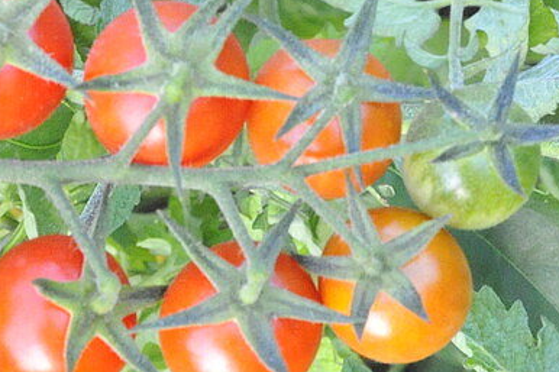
object length the unripe green tomato at <465, 178>:
2.2cm
measured depth of the tomato calyx at <248, 293>:
27.5cm
the tomato calyx at <248, 293> max extent:
3.2cm
